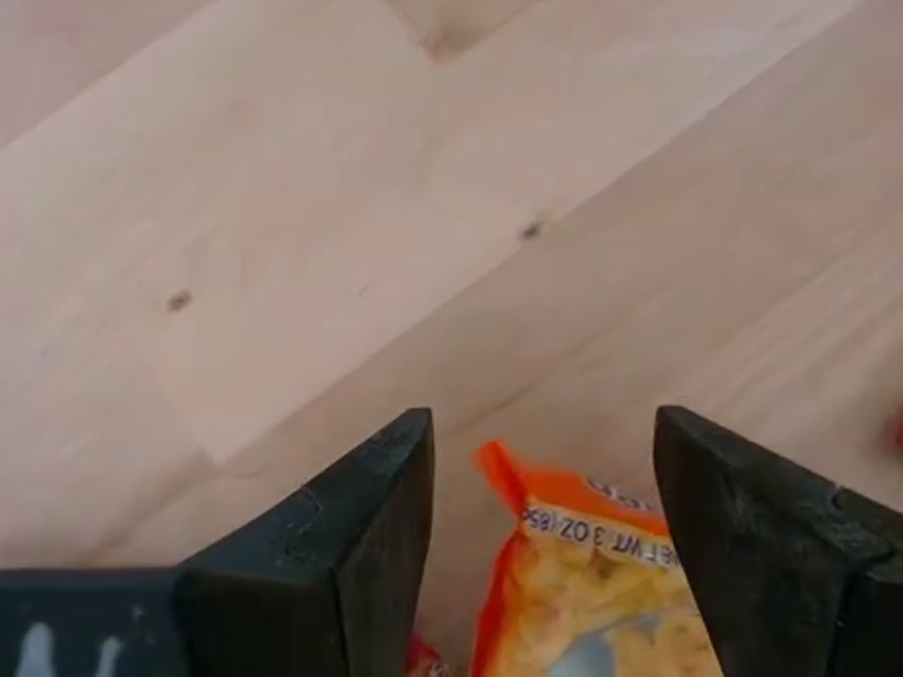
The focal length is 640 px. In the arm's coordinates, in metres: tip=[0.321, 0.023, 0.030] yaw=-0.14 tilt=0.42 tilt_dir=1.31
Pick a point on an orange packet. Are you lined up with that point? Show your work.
Orange packet: pixel (584, 579)
Spot straight below the gripper: (521, 424)
Offset right in the image ≈ 0.008 m
Offset up in the image ≈ -0.026 m
Image right, in the arm's axes = (cos(yaw), sin(yaw)) = (cos(-0.14), sin(-0.14)) = (0.990, -0.140)
Image up, in the arm's axes = (-sin(yaw), cos(yaw)) = (0.140, 0.990)
Move = offset right × image right + offset up × image up = 0.008 × (0.990, -0.140) + (-0.026) × (0.140, 0.990) = (0.004, -0.027) m
New position = tip + move = (0.321, 0.023) + (0.004, -0.027) = (0.325, -0.004) m
Distance to move = √(0.004² + (-0.027)²) = 0.027 m
Lined up (within 0.02 m)? 0.027 ≥ 0.02, so no
